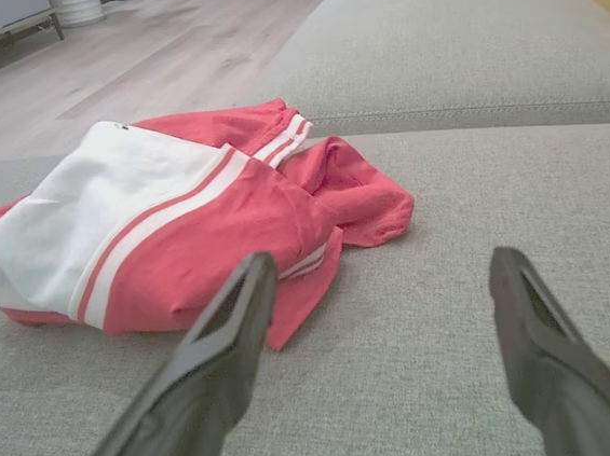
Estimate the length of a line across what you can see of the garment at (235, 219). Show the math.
True size ≈ 18.6 cm
Endpoints: (19, 199), (394, 235)
Apparent size = √((394 - 19)² + (235 - 199)²) = 377 px
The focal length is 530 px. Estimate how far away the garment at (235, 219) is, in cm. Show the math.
Depth = focal length × true size / apparent size = 530 × 18.6 / 377 = 26.1 cm
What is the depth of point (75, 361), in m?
0.252
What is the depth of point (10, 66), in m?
2.466
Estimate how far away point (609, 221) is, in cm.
30.4
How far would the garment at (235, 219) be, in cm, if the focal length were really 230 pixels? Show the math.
Depth = focal length × true size / apparent size = 230 × 18.6 / 377 = 11.3 cm
